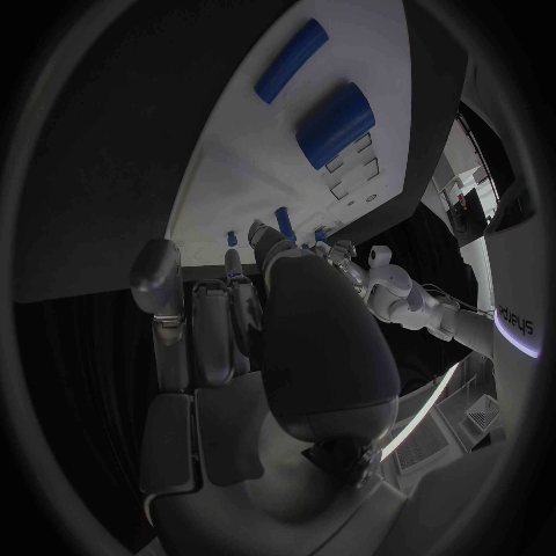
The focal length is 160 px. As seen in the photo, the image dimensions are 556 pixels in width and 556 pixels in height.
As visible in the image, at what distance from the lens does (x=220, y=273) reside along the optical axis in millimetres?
383

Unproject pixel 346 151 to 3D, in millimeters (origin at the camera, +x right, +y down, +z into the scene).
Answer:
(74, -103, 128)

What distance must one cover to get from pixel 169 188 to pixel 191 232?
0.05 meters

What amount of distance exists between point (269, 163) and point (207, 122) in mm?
67

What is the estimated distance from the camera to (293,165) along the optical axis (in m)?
0.14

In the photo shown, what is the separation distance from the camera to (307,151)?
4.01 inches

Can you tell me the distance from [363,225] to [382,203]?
0.13 metres

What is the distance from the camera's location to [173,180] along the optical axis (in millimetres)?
116

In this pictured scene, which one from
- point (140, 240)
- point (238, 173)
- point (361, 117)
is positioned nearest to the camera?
point (361, 117)

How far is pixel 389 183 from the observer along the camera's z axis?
22.6 cm

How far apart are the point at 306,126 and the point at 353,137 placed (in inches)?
1.41

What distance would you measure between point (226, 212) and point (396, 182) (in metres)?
0.32

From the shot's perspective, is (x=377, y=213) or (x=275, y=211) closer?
(x=275, y=211)

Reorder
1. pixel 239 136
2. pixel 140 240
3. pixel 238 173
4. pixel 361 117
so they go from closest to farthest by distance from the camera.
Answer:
pixel 361 117 → pixel 239 136 → pixel 238 173 → pixel 140 240

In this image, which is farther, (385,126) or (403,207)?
(403,207)

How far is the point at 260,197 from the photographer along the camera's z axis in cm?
15.9

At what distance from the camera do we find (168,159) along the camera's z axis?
0.318 feet

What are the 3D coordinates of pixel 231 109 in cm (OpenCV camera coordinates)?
(-2.8, -8.9, 7.8)

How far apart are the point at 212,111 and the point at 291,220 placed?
0.19 m

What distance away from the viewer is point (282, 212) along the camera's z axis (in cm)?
19.0

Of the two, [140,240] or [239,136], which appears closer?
[239,136]

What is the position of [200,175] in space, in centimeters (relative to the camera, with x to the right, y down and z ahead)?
(-5.7, -6.4, 10.5)

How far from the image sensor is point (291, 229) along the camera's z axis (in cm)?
18.8
